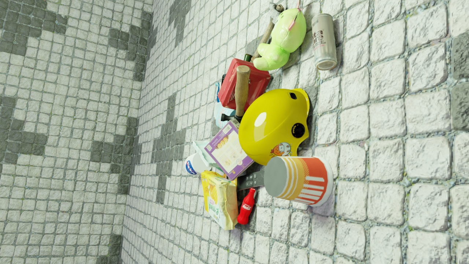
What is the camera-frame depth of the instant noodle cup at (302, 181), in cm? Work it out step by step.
Edge pixels: (263, 181), (333, 181)
Actual span across the line of sight ~ 16.8 cm
Span in pixels = 333 - 263 = 70 px
Focal length ~ 340 px
Distance from the camera = focal length * actual span / span in pixels = 340 * 16.8 / 70 = 81.6 cm
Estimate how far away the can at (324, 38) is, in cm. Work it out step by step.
Edge pixels: (321, 13), (327, 70)
Actual span across the line of sight ~ 14.3 cm
Span in pixels = sqrt((327 - 321)**2 + (70 - 13)**2) = 57 px
Distance from the camera = focal length * actual span / span in pixels = 340 * 14.3 / 57 = 85.3 cm
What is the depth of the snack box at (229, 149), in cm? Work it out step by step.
Edge pixels: (218, 131), (248, 167)
Actual span across the line of sight ~ 15.0 cm
Span in pixels = sqrt((248 - 218)**2 + (167 - 131)**2) = 47 px
Distance from the camera = focal length * actual span / span in pixels = 340 * 15.0 / 47 = 108.5 cm
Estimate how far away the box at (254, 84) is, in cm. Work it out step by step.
Edge pixels: (251, 62), (230, 108)
Actual span across the line of sight ~ 16.9 cm
Span in pixels = sqrt((251 - 230)**2 + (108 - 62)**2) = 51 px
Distance from the camera = focal length * actual span / span in pixels = 340 * 16.9 / 51 = 112.7 cm
